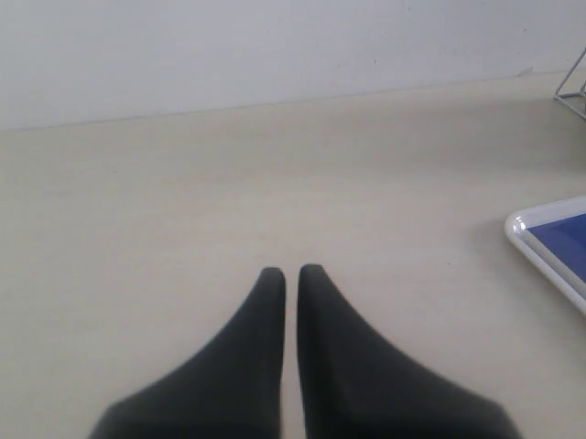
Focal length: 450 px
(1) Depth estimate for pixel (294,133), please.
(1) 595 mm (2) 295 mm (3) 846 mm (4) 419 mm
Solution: 1
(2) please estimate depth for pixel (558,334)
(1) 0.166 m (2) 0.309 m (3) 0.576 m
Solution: 2
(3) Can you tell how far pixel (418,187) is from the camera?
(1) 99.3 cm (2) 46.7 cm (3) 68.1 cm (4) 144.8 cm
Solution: 2
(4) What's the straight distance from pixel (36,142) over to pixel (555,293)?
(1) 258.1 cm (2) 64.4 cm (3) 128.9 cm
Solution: 2
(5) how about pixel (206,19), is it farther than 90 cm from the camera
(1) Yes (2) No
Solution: 2
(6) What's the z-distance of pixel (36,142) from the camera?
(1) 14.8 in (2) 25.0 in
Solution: 2
